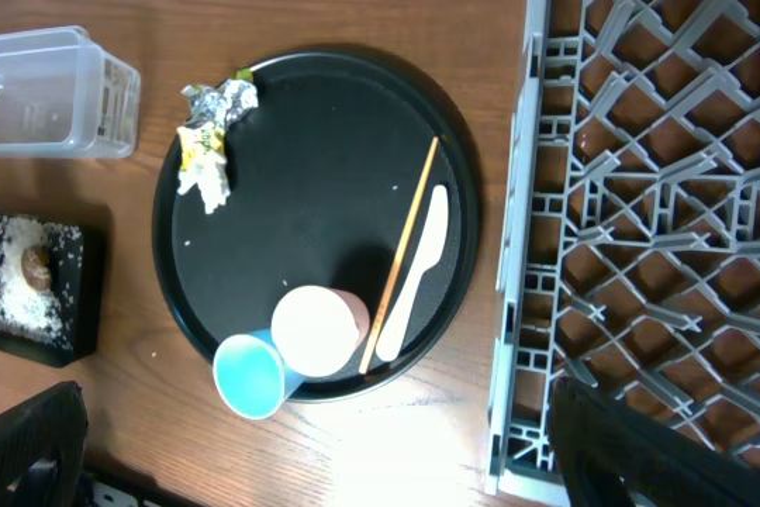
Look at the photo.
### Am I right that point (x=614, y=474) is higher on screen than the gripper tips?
no

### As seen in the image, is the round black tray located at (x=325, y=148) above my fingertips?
yes

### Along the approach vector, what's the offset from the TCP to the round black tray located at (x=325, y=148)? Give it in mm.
407

